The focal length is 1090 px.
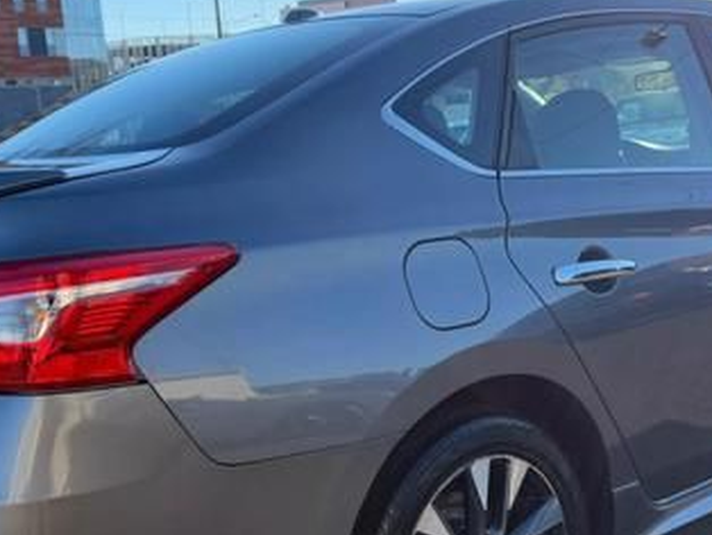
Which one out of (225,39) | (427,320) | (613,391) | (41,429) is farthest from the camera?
(225,39)

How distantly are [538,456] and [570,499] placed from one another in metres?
0.18

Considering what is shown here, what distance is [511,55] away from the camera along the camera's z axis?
2.82 metres

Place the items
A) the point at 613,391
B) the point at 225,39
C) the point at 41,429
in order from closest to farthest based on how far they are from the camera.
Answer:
the point at 41,429 < the point at 613,391 < the point at 225,39

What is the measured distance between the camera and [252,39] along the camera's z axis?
325 cm

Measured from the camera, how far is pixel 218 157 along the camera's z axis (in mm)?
2234

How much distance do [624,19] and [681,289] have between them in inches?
32.7

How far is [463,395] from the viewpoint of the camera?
96.1 inches

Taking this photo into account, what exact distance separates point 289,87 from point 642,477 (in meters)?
1.38

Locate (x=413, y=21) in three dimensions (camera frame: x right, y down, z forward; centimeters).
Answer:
(15, -62, 281)

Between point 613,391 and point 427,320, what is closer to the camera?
point 427,320

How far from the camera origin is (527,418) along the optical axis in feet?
8.63

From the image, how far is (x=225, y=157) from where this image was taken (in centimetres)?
224

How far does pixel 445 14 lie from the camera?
2819mm

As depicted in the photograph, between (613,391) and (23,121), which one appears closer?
(613,391)

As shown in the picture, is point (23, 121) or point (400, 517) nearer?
point (400, 517)

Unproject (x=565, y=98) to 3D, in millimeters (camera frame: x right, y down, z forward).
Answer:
(561, -450, 2930)

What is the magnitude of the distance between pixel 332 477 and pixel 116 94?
159cm

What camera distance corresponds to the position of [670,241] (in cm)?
287

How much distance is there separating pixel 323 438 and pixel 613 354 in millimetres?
908

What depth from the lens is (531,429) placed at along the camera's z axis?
2573mm

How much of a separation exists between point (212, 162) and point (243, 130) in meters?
0.15

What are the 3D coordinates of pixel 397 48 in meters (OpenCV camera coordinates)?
(0.10, -0.52, 2.65)
